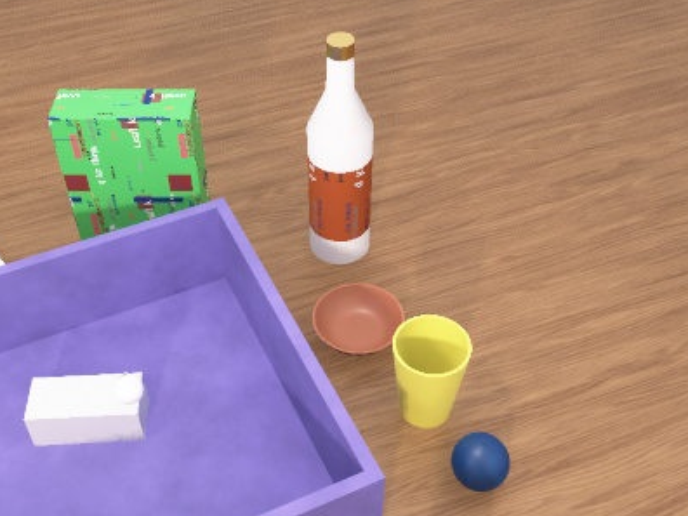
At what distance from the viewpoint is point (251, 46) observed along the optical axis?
1469mm

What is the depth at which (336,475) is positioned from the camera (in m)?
0.883

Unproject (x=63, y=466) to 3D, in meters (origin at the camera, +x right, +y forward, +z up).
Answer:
(-0.287, 0.914, -0.213)

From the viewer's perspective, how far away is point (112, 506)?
34.79 inches

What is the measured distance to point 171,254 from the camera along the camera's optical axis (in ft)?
3.384

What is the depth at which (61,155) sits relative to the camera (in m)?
1.010

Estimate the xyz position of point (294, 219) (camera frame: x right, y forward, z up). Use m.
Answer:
(-0.065, 1.176, 0.051)

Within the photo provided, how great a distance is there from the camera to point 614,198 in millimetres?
1208

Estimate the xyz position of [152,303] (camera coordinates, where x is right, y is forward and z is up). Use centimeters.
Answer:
(-23.0, 106.9, -5.4)

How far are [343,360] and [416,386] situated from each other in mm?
143

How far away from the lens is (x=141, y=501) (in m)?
0.888

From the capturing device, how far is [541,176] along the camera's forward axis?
1240 millimetres

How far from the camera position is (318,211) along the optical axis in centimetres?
106.8
